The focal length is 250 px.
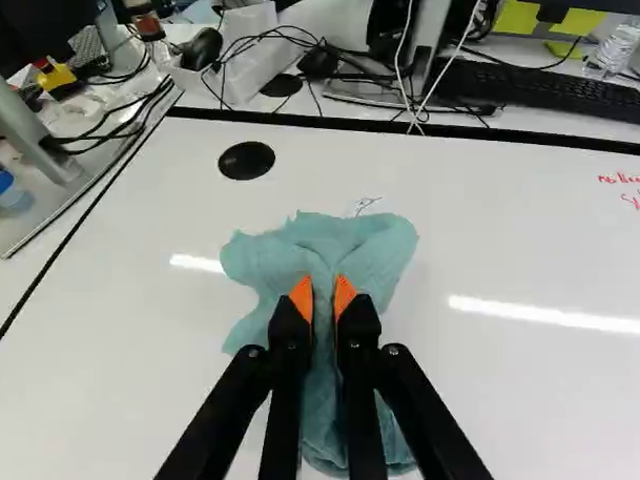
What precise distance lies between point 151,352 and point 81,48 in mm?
815

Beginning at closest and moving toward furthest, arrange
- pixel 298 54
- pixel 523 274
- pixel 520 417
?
pixel 520 417, pixel 523 274, pixel 298 54

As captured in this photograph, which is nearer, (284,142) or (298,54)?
(284,142)

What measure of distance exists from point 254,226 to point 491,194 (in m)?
0.333

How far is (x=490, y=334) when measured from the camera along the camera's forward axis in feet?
0.822

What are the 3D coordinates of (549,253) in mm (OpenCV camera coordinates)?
(281, 17, 299)

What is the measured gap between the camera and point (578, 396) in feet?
0.714

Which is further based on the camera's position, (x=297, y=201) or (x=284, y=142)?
(x=284, y=142)

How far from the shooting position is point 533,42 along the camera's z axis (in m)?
0.601

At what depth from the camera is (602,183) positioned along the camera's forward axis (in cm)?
35.8

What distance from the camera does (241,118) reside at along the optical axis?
1.541 ft

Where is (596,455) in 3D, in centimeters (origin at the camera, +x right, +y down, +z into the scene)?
(23.6, 18.4, 19.2)

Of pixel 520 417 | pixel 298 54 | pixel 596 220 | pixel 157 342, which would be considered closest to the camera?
pixel 520 417

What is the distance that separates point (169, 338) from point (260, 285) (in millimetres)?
146

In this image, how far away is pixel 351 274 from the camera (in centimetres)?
19.4

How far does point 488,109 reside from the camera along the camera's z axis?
1.423 feet

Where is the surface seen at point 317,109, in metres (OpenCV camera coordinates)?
(-0.004, -0.239, 0.461)

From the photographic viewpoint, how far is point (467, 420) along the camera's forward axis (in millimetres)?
212

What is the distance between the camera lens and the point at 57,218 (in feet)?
1.336

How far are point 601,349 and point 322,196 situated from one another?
35.2 centimetres

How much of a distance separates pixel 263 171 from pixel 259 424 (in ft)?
1.042

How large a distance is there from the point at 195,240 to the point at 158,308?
0.299ft

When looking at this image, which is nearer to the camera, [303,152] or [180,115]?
[303,152]
